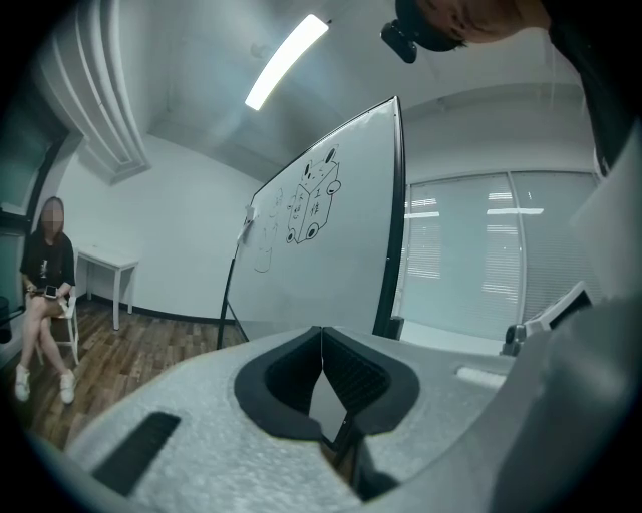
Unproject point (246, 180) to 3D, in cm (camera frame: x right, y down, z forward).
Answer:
(-129.2, -127.7, 231.8)

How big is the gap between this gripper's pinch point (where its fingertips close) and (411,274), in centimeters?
164.2

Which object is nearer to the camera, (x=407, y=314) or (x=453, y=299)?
(x=453, y=299)

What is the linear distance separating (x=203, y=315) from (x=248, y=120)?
3.394 metres

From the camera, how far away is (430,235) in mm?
1380

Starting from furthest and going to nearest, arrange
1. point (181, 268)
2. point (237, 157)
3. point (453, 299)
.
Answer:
1. point (237, 157)
2. point (181, 268)
3. point (453, 299)

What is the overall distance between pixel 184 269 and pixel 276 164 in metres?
2.459

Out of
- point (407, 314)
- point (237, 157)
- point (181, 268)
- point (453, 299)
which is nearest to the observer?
point (453, 299)

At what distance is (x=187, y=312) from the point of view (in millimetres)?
1777

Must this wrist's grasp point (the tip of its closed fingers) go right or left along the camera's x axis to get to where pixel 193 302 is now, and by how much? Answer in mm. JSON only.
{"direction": "left", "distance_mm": 1948}

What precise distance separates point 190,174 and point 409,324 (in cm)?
347.3

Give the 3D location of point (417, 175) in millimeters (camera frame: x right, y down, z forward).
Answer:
(1202, -980, 1575)

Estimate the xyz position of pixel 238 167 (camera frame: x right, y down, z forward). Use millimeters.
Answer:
(-1418, -1489, 2204)

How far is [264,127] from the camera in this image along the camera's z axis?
219.2 cm

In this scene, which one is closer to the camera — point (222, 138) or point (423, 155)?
point (423, 155)

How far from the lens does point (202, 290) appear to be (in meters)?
1.940

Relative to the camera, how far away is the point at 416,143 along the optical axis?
1.631m

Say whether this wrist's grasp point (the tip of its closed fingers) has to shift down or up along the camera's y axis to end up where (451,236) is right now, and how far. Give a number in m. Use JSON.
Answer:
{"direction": "up", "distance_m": 0.228}

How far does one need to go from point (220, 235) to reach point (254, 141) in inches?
74.61

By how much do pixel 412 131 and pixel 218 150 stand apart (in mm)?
3095

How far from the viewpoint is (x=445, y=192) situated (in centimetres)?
131.6

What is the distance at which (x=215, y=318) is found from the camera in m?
2.054

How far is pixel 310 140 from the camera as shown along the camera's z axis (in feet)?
8.022

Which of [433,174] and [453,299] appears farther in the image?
[433,174]

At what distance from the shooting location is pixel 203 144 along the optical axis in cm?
176.5

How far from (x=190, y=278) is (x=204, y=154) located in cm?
195.4

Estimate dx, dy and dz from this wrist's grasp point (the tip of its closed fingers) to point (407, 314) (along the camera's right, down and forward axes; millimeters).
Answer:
(886, 565, 1271)
